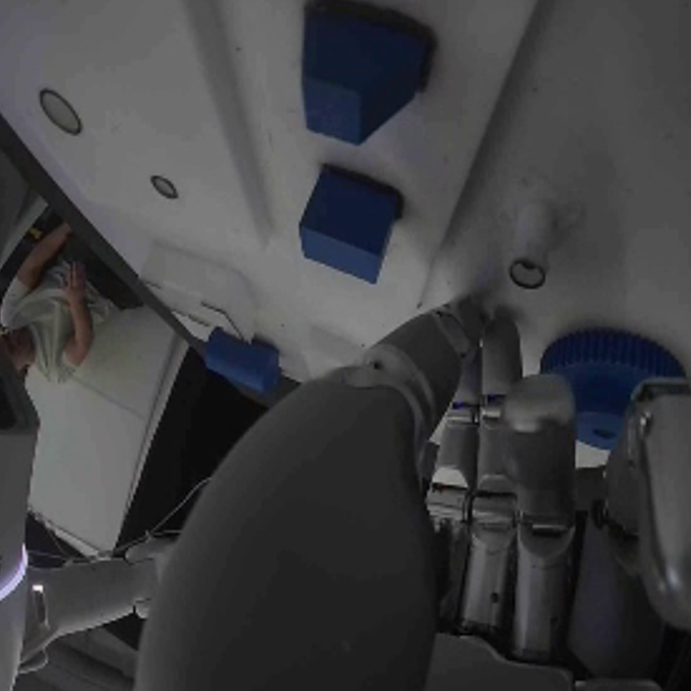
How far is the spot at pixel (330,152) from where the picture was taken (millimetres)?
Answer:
Around 83 mm
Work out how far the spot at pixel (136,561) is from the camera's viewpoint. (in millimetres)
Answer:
Around 450 mm
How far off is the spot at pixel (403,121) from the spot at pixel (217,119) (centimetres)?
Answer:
Around 5.1 cm
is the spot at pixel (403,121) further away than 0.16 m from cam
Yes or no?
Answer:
No
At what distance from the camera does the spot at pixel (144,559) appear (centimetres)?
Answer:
Around 46.4 cm
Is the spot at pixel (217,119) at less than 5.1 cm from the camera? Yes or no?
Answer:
No
